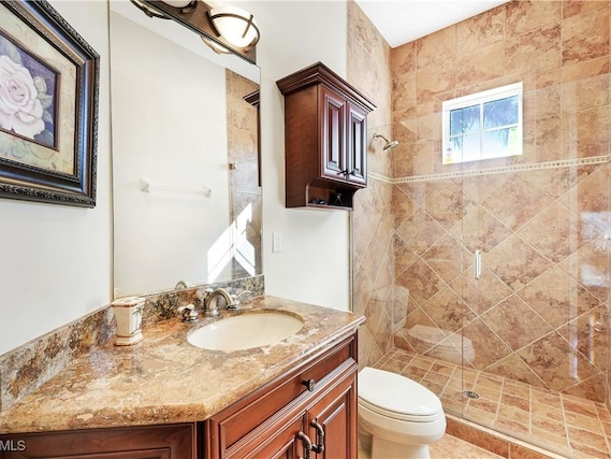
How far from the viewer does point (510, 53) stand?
2277 millimetres

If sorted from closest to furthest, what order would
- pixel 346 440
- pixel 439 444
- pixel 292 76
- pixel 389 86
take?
pixel 346 440 → pixel 292 76 → pixel 439 444 → pixel 389 86

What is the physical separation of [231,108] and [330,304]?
1347 mm

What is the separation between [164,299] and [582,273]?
8.64ft

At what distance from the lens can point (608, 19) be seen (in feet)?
6.45

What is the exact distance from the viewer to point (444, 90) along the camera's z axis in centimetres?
254

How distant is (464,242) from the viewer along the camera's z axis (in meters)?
2.41

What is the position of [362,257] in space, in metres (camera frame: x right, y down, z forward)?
(0.45, 0.22, 2.26)

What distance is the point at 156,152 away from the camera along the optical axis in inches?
41.4

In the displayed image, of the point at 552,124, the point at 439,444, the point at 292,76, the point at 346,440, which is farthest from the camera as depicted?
the point at 552,124

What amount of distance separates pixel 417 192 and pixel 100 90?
2.39m

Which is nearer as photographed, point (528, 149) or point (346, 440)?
point (346, 440)

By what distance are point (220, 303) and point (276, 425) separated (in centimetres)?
59

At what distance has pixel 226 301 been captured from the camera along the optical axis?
1.20 meters

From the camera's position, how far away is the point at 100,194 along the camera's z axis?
0.86m

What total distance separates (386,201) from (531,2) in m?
1.78

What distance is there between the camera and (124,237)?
37.2 inches

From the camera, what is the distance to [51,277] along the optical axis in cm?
65

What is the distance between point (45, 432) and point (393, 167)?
2.71 metres

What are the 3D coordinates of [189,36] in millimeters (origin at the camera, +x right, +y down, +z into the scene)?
(-486, -804, 1162)

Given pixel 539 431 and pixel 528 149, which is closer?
pixel 539 431

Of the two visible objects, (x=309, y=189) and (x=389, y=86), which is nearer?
(x=309, y=189)

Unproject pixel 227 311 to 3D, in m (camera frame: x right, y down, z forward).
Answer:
(-0.33, 0.35, 1.18)
